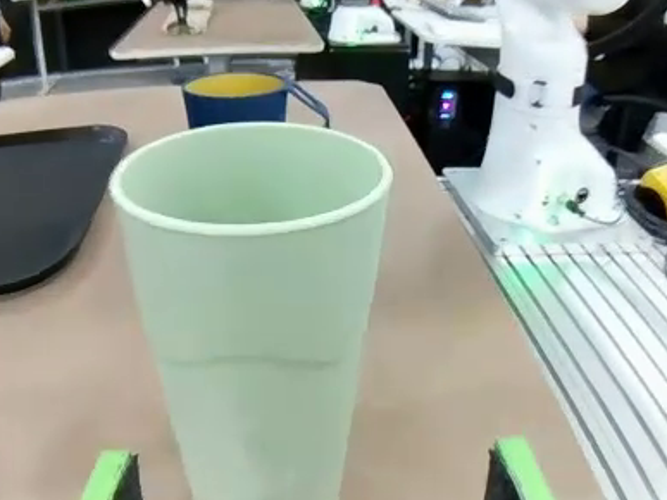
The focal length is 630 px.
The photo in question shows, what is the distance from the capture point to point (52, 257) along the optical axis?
44.5 centimetres

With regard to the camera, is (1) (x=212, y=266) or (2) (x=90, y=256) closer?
(1) (x=212, y=266)

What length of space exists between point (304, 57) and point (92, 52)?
3013 millimetres

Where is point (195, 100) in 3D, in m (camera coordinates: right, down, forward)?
(-0.096, -0.105, 0.422)

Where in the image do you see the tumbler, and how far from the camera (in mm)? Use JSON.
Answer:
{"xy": [254, 328], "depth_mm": 175}

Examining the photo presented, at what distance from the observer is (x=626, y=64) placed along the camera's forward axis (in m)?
2.45

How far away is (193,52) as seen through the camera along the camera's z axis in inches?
66.74

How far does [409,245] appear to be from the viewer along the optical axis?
47.9 cm

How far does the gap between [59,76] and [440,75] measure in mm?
2979

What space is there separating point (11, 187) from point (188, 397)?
0.47 m

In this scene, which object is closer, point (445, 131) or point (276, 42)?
point (276, 42)

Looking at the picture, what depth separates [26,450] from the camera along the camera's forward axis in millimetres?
282

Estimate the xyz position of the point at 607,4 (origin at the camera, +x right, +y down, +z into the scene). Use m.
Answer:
(0.310, -0.281, 0.624)

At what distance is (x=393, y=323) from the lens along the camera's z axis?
1.278 feet

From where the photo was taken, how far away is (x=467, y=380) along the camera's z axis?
1.130 ft

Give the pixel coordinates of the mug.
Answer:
(238, 97)

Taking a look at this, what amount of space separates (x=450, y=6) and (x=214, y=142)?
7.699 ft

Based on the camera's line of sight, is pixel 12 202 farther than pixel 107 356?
Yes

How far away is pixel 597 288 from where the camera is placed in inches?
27.41
